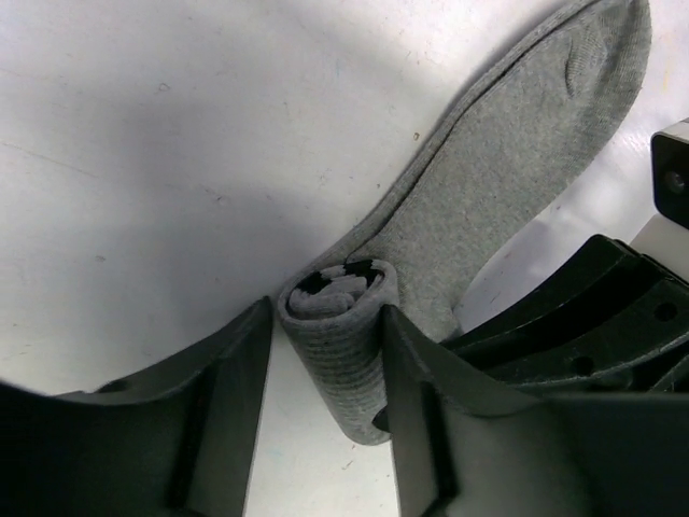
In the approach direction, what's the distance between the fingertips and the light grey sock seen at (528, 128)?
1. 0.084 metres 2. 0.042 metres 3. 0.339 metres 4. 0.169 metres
1.
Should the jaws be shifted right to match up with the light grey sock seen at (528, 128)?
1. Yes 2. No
1.
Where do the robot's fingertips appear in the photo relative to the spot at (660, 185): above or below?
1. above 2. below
2.
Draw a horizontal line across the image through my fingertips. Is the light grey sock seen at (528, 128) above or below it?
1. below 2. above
2.
